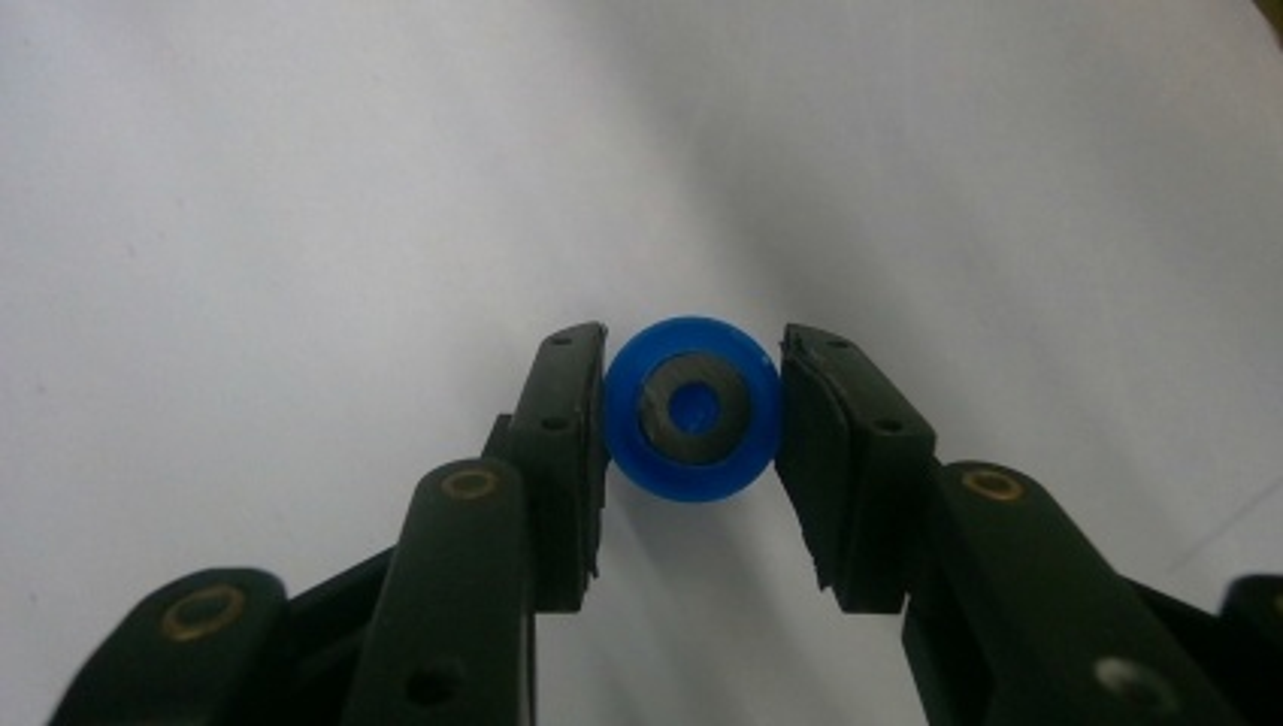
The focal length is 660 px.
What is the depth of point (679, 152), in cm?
14.1
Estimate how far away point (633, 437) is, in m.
0.091
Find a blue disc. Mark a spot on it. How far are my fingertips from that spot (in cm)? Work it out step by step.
Where the fingertips would meet: pixel (692, 401), depth ≈ 11.2 cm
Blue disc: pixel (691, 379), depth ≈ 8.9 cm
Ahead = object depth - fingertip depth = 8.9 - 11.2 = -2.3 cm
Right of the fingertips ≈ -0.2 cm
Down from the fingertips ≈ -0.4 cm
Distance = √(ahead² + right² + down²) = √((-2.3)² + (-0.2)² + (-0.4)²) = 2.3 cm
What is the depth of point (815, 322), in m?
0.135
